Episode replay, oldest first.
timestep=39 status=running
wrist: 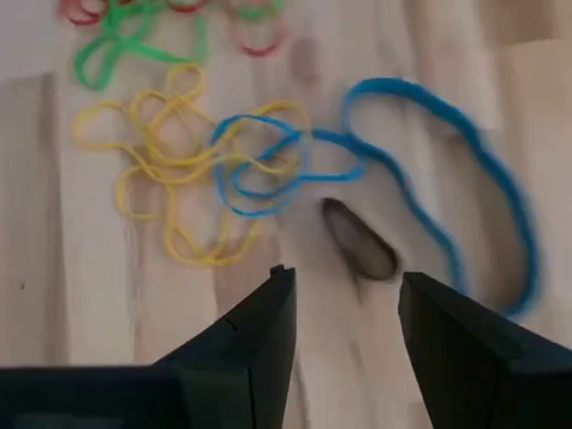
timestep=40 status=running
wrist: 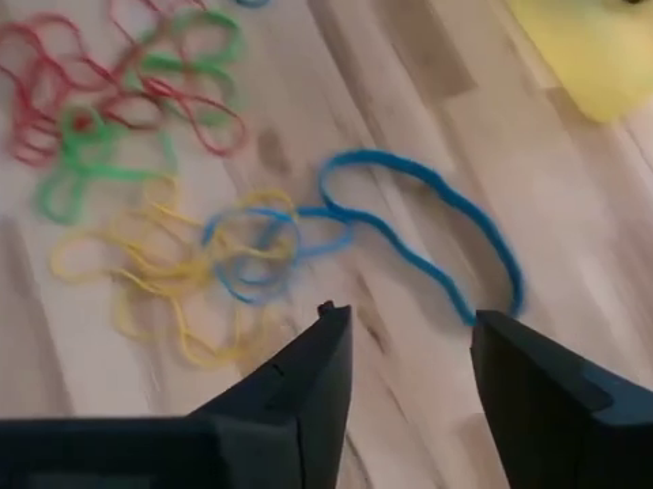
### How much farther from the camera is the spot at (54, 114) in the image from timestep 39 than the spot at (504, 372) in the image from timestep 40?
16.7 centimeters

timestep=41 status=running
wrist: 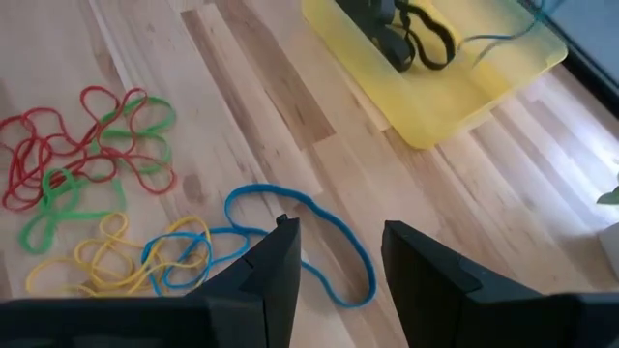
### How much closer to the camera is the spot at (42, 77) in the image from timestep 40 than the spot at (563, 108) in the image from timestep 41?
7.4 centimeters

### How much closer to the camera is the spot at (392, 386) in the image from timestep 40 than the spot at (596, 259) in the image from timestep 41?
5.1 centimeters

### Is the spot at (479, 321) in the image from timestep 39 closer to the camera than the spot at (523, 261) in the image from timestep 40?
yes

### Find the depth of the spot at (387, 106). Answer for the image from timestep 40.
29.9 centimeters

